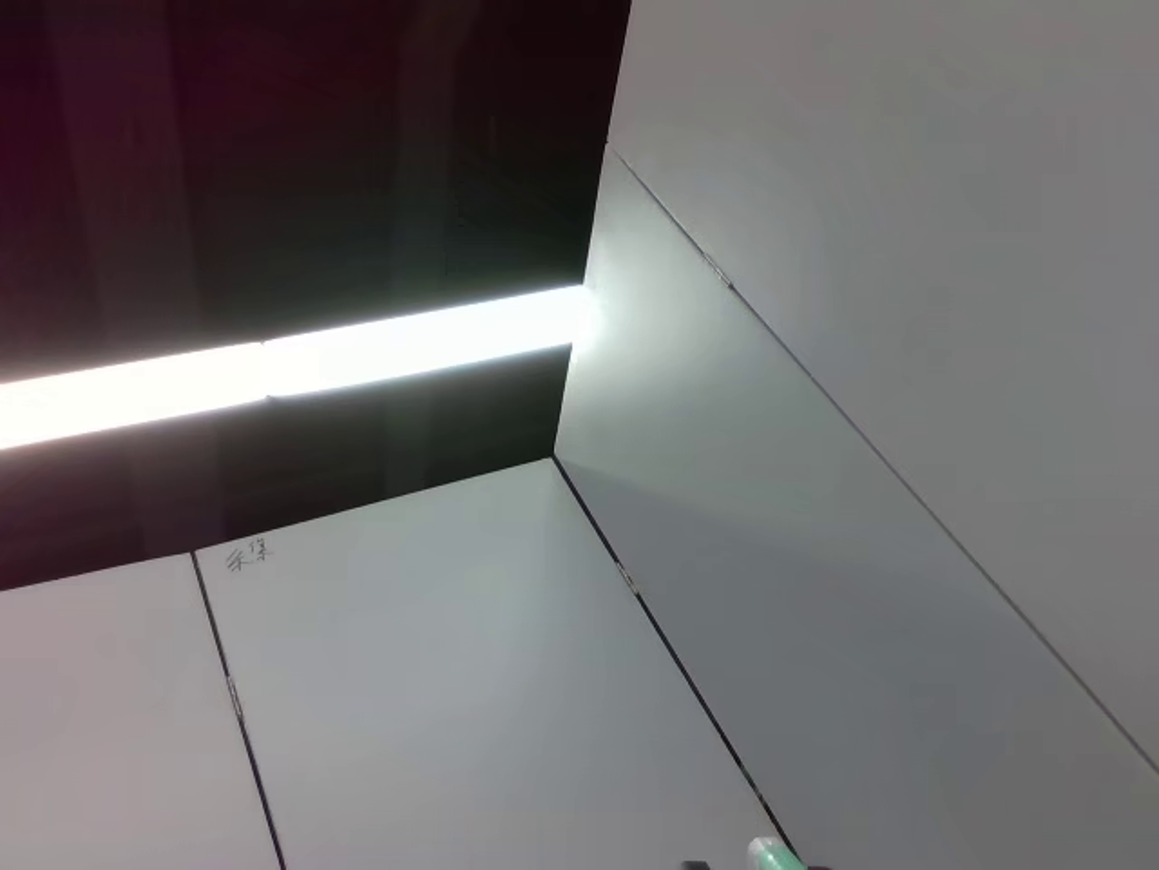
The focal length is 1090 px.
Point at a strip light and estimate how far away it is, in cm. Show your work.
Pixel: (292, 372)
Edge pixels: (285, 337), (296, 396)
Span in pixels = sqrt((296 - 285)^2 + (396 - 337)^2) = 60 px
Actual span ≈ 11.8 cm
Depth = focal length * actual span / span in pixels = 1090 * 11.8 / 60 = 214.4 cm
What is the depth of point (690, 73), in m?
0.898
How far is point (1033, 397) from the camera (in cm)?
63.0
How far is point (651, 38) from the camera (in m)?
0.943
